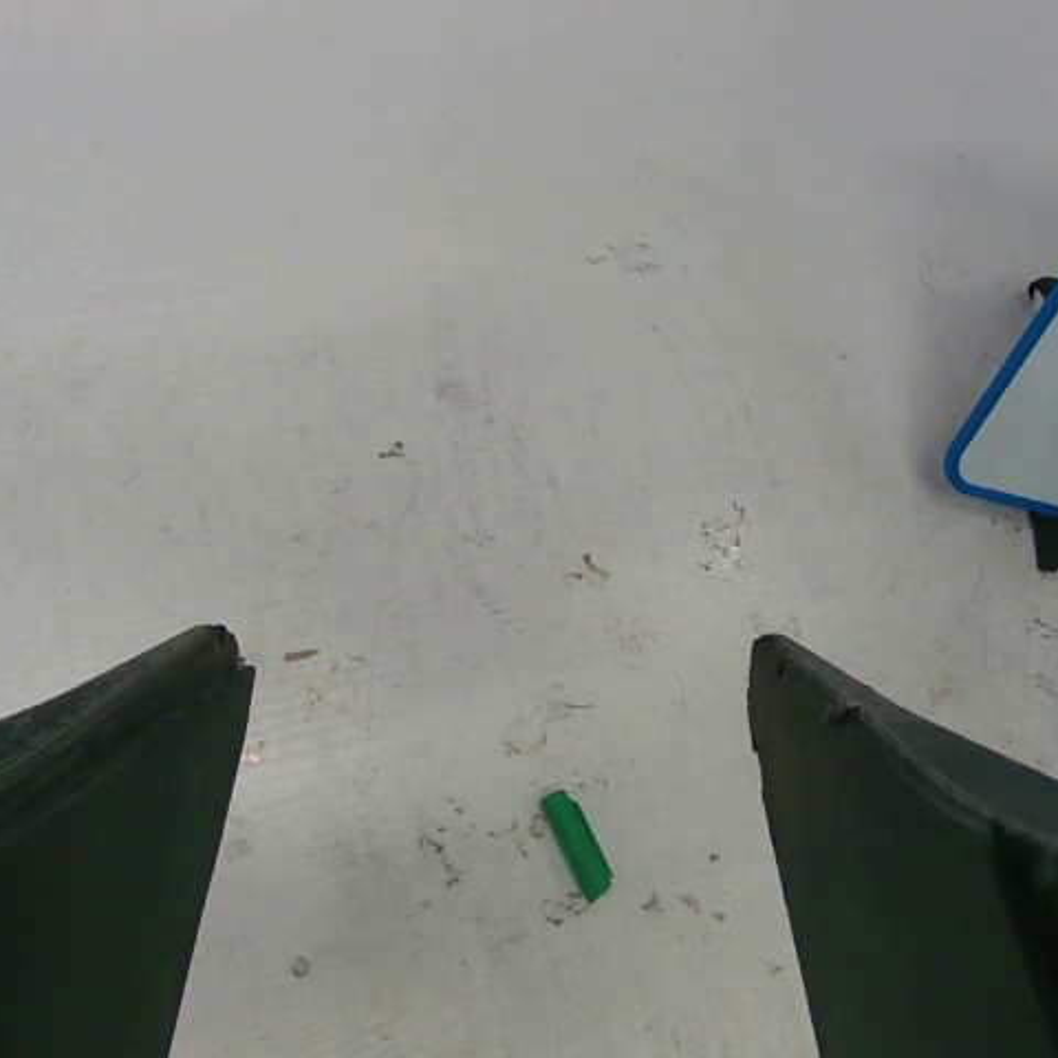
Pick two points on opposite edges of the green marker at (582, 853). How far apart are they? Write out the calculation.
Actual size ≈ 4.2 cm
Edges: (553, 792), (602, 893)
Size in the image = √((602 - 553)² + (893 - 792)²) = 112 px
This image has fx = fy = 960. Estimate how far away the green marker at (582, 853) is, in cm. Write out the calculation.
Depth = focal length · actual size / size in the image = 960 · 4.2 / 112 = 36.0 cm
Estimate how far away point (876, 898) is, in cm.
9.3
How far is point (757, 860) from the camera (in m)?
0.39
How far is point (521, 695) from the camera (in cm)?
38.3
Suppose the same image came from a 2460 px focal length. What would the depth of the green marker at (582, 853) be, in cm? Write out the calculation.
Depth = focal length · actual size / size in the image = 2460 · 4.2 / 112 = 92.2 cm
